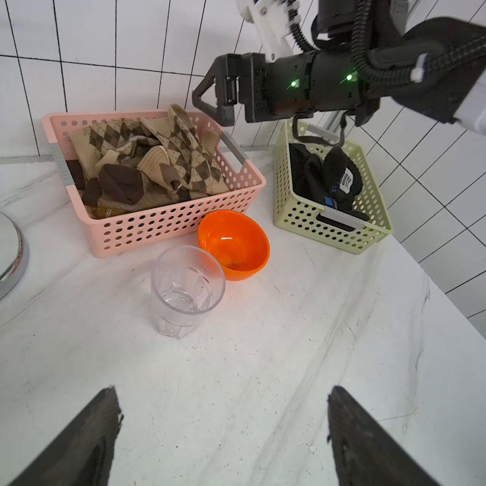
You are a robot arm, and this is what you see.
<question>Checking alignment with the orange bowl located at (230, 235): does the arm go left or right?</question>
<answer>Right</answer>
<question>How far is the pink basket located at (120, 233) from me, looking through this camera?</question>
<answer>Around 359 mm</answer>
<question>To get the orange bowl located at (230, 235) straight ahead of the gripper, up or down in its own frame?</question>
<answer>Down</answer>
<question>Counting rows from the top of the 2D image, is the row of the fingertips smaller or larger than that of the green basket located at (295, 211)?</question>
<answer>Larger</answer>
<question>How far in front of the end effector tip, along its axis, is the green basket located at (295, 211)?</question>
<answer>Around 400 mm</answer>
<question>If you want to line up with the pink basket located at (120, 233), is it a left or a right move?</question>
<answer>Left</answer>
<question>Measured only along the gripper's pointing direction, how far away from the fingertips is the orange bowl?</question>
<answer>Around 338 mm</answer>
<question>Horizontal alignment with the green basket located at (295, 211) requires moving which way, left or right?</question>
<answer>Right</answer>
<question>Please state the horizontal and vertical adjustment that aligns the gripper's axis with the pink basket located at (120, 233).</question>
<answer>122 mm left, 63 mm down</answer>
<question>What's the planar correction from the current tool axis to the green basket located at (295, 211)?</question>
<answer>149 mm right, 86 mm down</answer>
